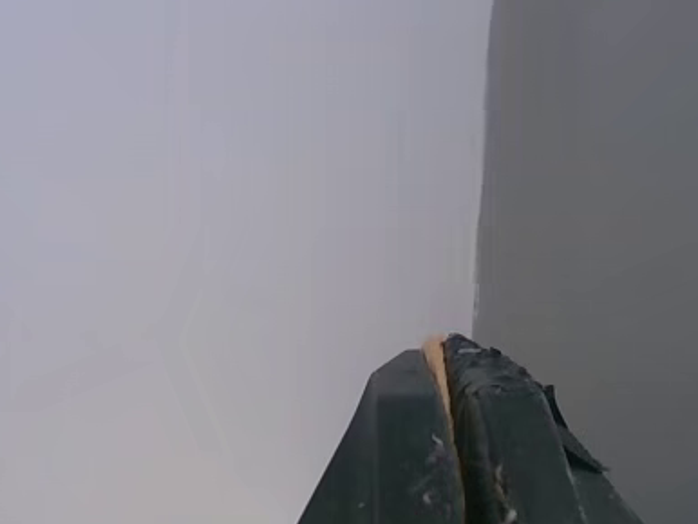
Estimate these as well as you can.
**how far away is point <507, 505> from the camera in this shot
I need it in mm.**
61 millimeters

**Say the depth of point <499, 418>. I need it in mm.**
71 millimeters

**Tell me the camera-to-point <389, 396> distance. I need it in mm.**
75 millimeters

